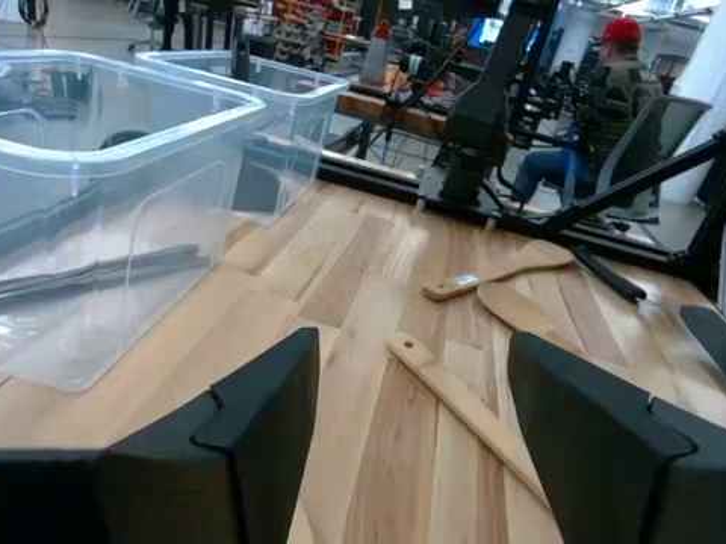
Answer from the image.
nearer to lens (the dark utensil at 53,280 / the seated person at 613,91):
the dark utensil
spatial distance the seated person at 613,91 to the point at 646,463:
197.6 cm
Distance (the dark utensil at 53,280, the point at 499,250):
58.5 cm
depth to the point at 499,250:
71.9 cm
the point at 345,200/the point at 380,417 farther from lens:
the point at 345,200
